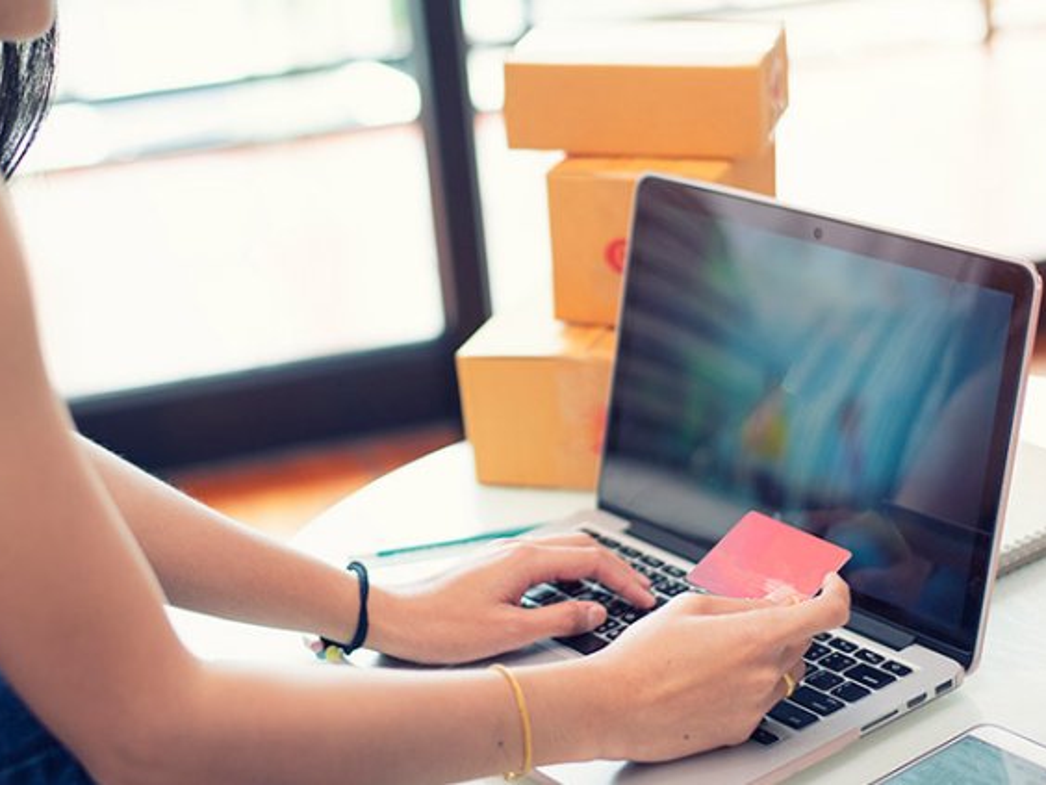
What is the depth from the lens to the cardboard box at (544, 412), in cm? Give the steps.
Opposite edges: (535, 313), (535, 488)
Actual span parallel to the image plane: about 14.8 cm
Apparent span = 488 - 313 = 175 px
Focal length: about 1690 px
Distance from the camera = focal length * actual span / apparent span = 1690 * 14.8 / 175 = 142.9 cm
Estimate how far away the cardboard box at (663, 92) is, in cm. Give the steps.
Opposite edges: (504, 90), (787, 90)
Actual span parallel to the image plane: about 24.6 cm
Apparent span = 787 - 504 = 283 px
Distance from the camera = focal length * actual span / apparent span = 1690 * 24.6 / 283 = 146.9 cm
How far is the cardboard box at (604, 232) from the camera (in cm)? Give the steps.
Opposite edges: (546, 193), (774, 193)
Actual span parallel to the image plane: about 19.7 cm
Apparent span = 774 - 546 = 228 px
Distance from the camera = focal length * actual span / apparent span = 1690 * 19.7 / 228 = 146.0 cm
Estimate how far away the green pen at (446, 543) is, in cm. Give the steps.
Opposite edges: (369, 556), (543, 525)
Actual span parallel to the image plane: about 13.5 cm
Apparent span = sqrt((543 - 369)^2 + (556 - 525)^2) = 177 px
Distance from the camera = focal length * actual span / apparent span = 1690 * 13.5 / 177 = 128.9 cm
